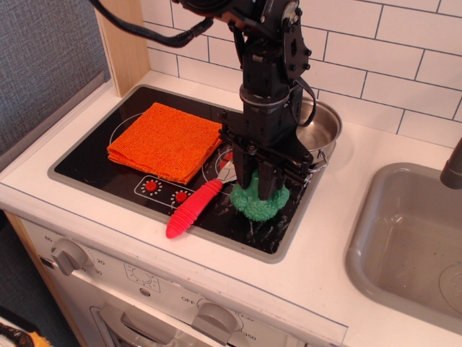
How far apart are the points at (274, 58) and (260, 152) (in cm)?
9.8
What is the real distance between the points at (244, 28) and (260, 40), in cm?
4.1
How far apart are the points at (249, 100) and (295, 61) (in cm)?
4.5
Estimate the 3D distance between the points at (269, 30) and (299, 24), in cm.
3.1
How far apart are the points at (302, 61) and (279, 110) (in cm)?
4.2
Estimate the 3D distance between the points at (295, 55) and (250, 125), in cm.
7.3
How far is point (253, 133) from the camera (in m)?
0.37
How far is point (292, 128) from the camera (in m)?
0.38
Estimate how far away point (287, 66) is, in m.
0.32
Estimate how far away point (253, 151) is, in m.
0.40
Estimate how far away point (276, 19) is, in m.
0.28
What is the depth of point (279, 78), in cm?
33.1
